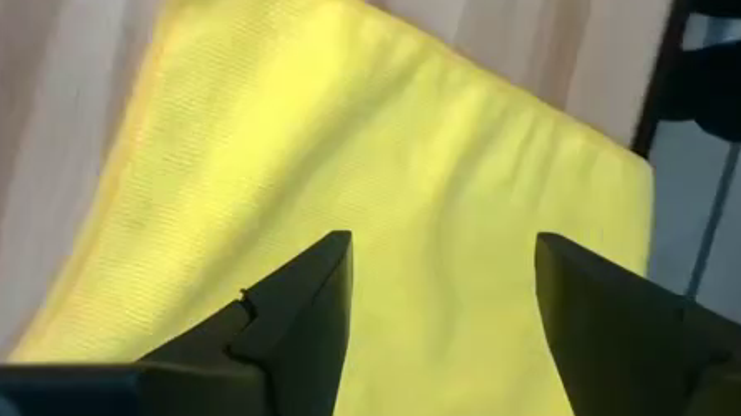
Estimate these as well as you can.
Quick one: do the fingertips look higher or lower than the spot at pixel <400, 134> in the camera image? lower
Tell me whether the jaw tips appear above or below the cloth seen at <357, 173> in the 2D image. below
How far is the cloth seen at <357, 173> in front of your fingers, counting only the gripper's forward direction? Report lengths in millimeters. 117 mm
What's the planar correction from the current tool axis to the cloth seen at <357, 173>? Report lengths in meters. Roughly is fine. left: 0.03 m; down: 0.03 m
